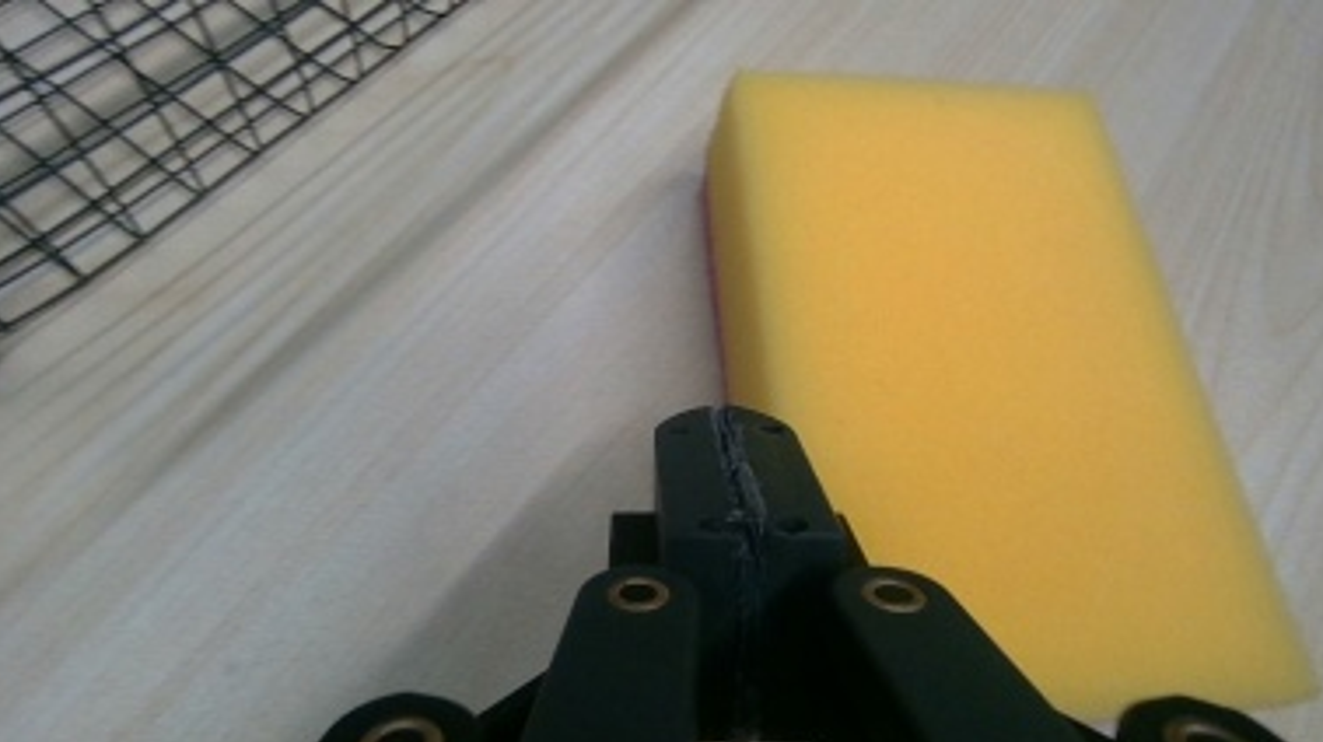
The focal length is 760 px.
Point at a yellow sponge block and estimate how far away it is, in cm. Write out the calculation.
Location: (946, 323)
Endpoints: (845, 77), (1089, 714)
Size in pixels = sqrt((1089 - 845)**2 + (714 - 77)**2) = 682 px
True size ~ 11.0 cm
Depth = focal length * true size / size in pixels = 760 * 11.0 / 682 = 12.3 cm
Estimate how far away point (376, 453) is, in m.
0.13
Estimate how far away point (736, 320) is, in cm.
13.2
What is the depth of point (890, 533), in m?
0.10
